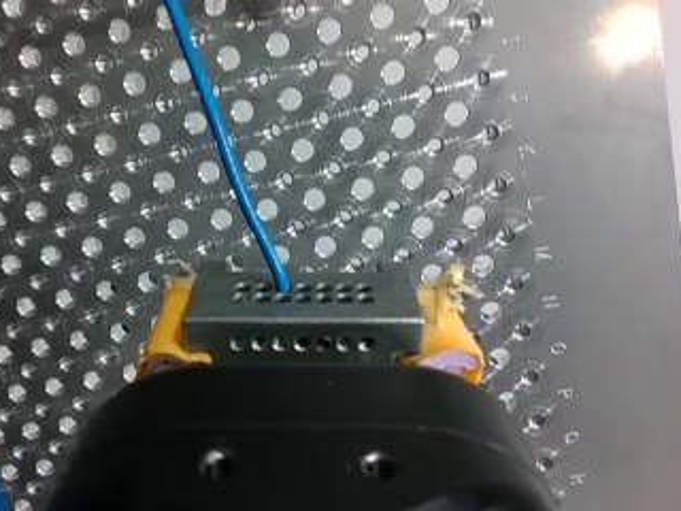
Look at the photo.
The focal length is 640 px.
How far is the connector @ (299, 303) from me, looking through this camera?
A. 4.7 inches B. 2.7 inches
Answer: A
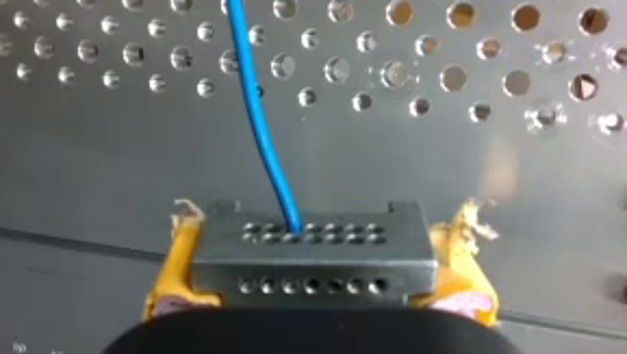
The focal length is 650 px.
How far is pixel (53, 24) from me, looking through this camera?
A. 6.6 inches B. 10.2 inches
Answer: B
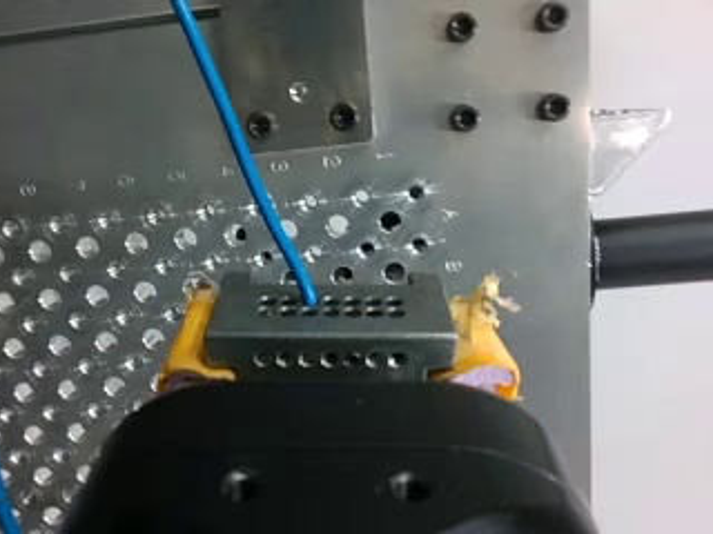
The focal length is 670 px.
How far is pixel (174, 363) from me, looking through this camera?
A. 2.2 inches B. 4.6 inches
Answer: B
